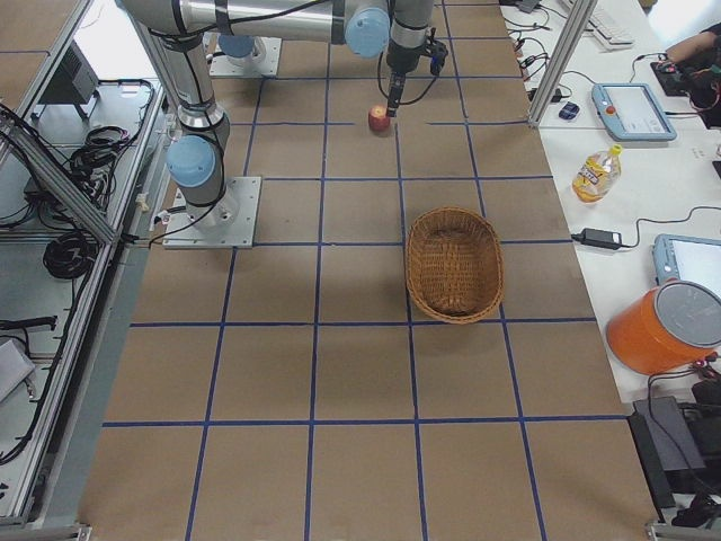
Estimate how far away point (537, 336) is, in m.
1.038
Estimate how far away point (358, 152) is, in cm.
135.7
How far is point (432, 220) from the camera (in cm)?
116.3
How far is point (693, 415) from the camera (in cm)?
96.0
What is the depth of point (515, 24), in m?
1.842
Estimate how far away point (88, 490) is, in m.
0.876
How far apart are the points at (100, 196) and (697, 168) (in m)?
2.502
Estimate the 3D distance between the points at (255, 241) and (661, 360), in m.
1.064
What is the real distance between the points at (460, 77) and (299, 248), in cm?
92.8
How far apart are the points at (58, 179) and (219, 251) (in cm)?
94.5
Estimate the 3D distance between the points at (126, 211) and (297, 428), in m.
1.691
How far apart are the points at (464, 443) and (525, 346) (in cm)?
28.4
